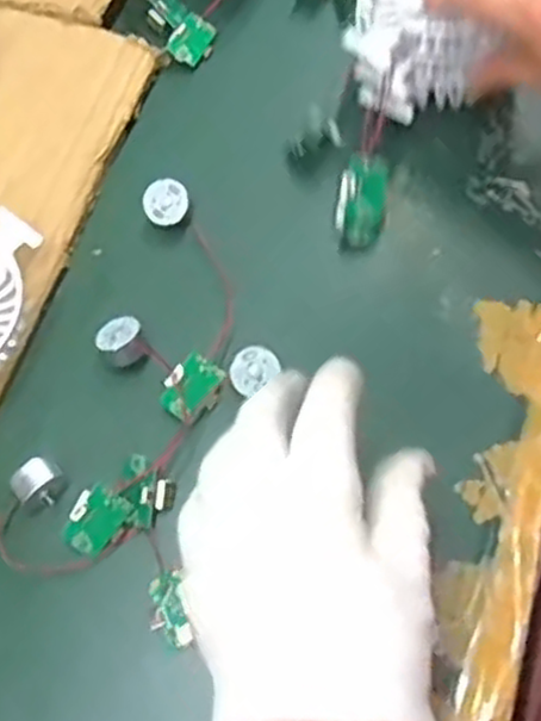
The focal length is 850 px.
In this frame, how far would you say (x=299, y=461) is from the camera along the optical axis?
0.962 feet

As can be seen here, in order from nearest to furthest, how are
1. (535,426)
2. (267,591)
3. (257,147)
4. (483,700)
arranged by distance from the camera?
(267,591) < (483,700) < (535,426) < (257,147)

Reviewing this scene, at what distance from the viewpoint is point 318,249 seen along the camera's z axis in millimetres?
426

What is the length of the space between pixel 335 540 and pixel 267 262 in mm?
184

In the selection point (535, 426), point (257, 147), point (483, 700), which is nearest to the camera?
point (483, 700)

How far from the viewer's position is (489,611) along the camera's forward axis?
0.36 m

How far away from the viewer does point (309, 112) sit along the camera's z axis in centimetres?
45.2

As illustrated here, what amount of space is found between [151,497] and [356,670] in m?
0.14

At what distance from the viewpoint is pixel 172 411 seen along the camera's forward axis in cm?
39.6

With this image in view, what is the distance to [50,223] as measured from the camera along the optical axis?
43.5 cm

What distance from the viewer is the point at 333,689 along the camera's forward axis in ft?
0.84

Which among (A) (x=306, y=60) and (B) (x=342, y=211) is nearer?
(B) (x=342, y=211)

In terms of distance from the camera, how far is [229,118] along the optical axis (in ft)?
1.50

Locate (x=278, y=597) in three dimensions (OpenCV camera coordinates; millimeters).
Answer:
(2, 73, 275)

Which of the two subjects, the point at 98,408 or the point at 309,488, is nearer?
the point at 309,488

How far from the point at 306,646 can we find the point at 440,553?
126 millimetres

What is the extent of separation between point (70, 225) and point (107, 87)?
0.09m

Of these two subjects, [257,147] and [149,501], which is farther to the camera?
[257,147]

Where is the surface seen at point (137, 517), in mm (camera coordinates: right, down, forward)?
(-59, 68, 378)

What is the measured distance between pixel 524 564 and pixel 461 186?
0.19 m

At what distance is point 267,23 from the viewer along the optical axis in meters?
0.48

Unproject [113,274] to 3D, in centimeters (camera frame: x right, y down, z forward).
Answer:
(-8.1, -4.4, 43.3)

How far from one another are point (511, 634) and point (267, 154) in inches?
9.93
